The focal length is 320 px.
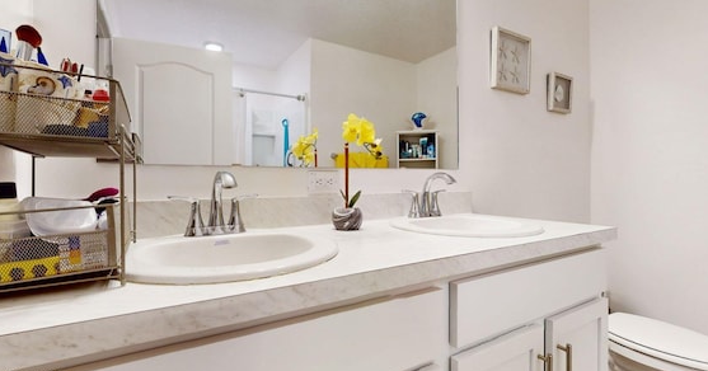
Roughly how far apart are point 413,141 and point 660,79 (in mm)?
1429

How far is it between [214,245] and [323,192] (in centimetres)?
42

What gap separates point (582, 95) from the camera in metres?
1.98

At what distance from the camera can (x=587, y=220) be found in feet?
6.62

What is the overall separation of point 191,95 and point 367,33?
688 millimetres

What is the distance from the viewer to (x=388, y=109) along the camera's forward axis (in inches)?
48.9

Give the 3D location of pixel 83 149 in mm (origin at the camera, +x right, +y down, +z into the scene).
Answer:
(-513, -69, 579)

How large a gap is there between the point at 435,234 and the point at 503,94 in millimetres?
1028

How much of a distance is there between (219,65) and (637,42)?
2.16m

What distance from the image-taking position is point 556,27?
182 centimetres

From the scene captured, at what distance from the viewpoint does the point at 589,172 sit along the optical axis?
2.01 meters

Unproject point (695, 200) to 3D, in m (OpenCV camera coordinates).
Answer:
(1.62, 0.07, 1.61)

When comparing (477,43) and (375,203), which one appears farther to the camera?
(477,43)

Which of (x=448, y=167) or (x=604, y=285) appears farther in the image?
(x=448, y=167)

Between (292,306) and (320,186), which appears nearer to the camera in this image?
(292,306)

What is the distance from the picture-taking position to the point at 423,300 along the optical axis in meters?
0.62

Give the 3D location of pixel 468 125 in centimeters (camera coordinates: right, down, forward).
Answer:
(51, -27, 147)

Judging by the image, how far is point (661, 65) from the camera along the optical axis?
172 centimetres

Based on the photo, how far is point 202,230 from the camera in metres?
0.80

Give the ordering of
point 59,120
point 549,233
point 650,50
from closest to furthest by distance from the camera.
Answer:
point 59,120 < point 549,233 < point 650,50

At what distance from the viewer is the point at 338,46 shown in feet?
3.75

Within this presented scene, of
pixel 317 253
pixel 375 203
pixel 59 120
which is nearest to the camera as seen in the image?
pixel 59 120

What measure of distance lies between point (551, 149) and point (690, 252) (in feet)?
2.54
